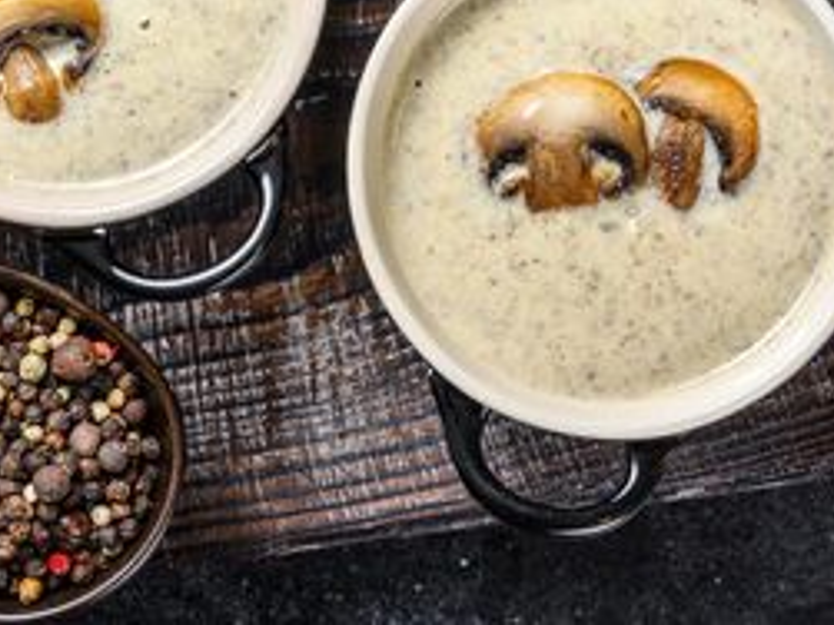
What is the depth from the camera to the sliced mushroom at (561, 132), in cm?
65.1
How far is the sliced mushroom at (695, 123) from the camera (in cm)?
65.5
